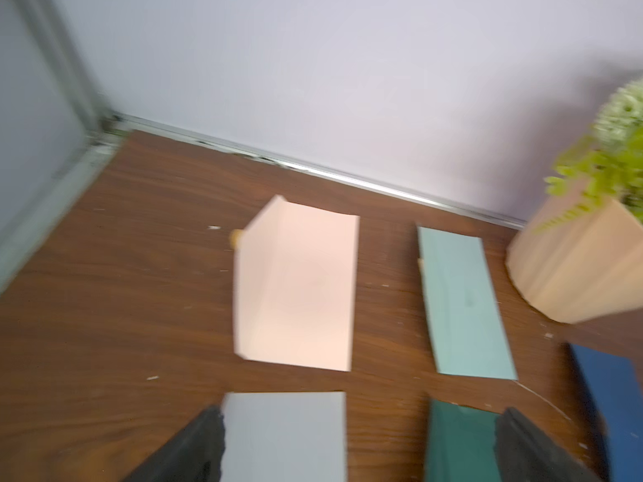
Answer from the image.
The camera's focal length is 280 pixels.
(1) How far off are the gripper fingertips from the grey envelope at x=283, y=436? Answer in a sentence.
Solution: That's about 22.2 centimeters.
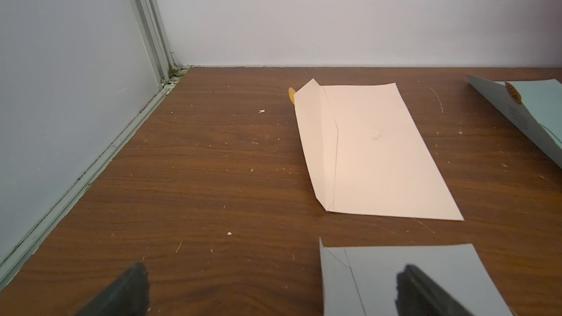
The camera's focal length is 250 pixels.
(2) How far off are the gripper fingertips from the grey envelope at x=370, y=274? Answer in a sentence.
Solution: That's about 12.5 centimeters.
